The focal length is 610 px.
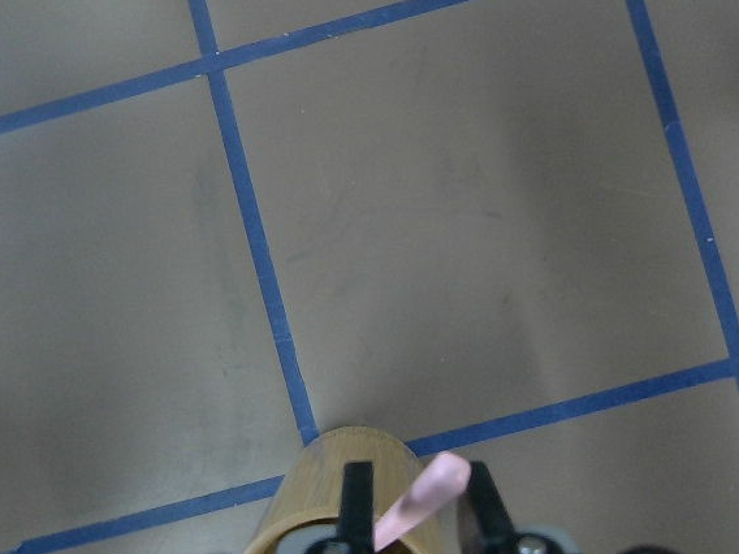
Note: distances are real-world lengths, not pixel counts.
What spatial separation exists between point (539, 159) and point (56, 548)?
346mm

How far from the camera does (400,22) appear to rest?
0.34 m

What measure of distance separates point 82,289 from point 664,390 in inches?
12.83

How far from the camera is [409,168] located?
335mm

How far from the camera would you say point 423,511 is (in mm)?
168

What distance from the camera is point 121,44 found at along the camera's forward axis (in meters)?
0.34

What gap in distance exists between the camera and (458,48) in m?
0.34

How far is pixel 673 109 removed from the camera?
0.33 m

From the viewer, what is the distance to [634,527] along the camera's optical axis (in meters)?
0.33

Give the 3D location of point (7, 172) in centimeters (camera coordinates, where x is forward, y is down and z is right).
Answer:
(34.4, -6.0, -20.6)

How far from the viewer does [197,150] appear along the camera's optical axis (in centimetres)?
34.0

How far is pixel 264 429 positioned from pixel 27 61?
0.819 ft

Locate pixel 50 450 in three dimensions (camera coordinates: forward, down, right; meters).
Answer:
(0.339, 0.098, -0.180)

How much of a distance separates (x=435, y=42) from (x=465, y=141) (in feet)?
0.19

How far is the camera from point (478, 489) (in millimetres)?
140

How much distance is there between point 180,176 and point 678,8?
29.1 centimetres

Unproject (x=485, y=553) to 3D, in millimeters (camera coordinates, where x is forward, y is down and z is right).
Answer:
(120, 55, 23)

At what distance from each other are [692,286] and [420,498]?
234 millimetres
